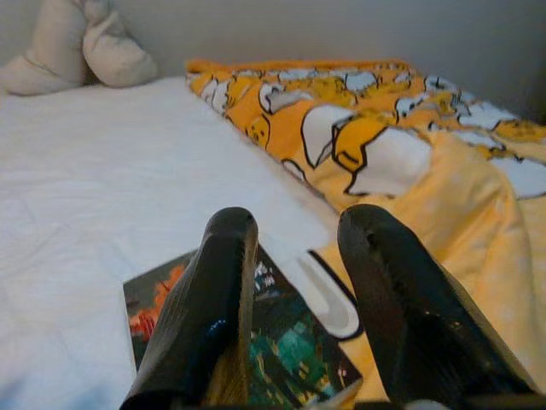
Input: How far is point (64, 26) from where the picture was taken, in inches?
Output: 39.9
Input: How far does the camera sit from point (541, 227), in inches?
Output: 14.4
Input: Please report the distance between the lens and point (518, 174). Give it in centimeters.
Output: 46.8
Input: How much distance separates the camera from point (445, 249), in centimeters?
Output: 25.9
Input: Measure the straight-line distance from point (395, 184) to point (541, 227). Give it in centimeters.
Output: 16.9
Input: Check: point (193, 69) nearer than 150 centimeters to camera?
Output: yes
